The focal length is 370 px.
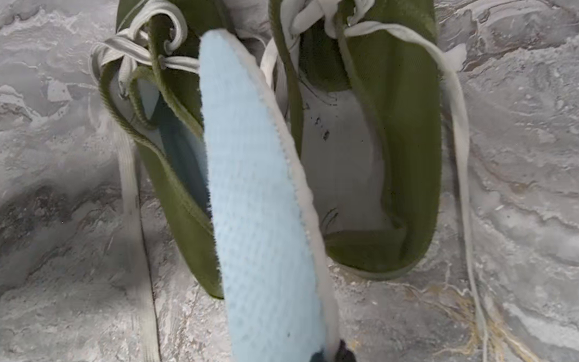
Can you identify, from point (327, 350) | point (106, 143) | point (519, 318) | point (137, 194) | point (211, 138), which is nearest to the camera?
point (327, 350)

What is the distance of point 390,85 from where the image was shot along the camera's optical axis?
20.4 cm

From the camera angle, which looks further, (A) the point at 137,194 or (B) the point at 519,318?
(A) the point at 137,194

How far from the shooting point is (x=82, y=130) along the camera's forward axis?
35.6cm

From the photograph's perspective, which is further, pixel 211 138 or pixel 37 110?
pixel 37 110

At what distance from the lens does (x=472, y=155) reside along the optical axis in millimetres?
223

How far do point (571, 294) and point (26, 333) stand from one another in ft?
1.330

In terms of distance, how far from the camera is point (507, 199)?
210 mm

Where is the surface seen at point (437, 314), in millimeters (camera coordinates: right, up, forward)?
(91, -76, 215)

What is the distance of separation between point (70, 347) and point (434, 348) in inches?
10.98

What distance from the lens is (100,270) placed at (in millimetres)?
321

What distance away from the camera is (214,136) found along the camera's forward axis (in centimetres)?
13.4

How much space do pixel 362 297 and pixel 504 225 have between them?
98 millimetres

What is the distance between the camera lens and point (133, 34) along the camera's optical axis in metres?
0.226

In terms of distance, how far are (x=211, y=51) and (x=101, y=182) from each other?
9.84 inches

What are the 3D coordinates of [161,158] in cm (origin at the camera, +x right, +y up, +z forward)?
(-7.9, 1.4, 24.4)

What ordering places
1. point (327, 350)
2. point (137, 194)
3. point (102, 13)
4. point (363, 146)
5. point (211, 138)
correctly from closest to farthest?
1. point (327, 350)
2. point (211, 138)
3. point (363, 146)
4. point (137, 194)
5. point (102, 13)

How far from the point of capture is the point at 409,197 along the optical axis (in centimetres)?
19.2

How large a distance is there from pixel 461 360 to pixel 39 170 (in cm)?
37.9

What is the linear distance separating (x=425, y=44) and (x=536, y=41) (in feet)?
0.292

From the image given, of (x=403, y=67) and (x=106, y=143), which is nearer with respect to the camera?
(x=403, y=67)

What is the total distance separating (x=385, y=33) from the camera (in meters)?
0.207

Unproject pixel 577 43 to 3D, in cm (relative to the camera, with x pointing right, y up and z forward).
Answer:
(18.5, 8.2, 20.8)
